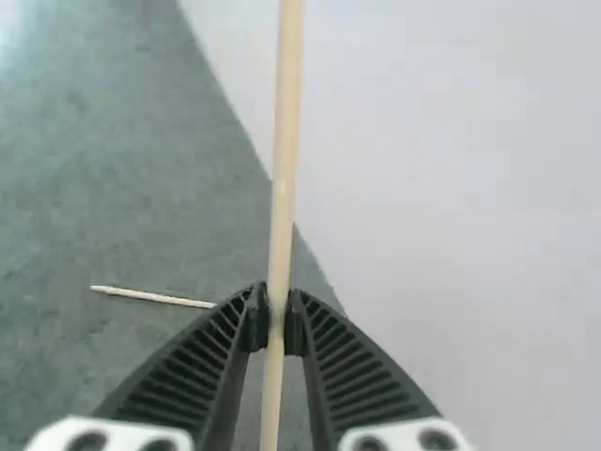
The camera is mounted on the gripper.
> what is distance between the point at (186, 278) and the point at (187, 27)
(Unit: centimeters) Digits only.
39.2
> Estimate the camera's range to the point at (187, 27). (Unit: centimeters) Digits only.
62.8
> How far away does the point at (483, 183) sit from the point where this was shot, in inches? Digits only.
15.5
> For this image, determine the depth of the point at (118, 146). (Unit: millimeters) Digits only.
474
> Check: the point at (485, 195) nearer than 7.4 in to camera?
No.
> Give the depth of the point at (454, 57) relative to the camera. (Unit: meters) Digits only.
0.376
